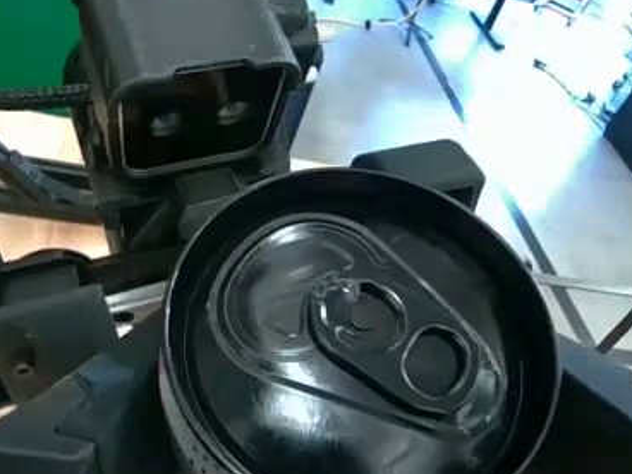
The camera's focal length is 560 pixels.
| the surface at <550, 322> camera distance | 3.4 in. |
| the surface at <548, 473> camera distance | 3.2 in. |
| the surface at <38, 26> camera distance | 54.3 in. |
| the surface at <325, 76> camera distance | 120.7 in. |
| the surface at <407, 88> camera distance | 128.8 in. |
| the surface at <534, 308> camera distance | 3.4 in. |
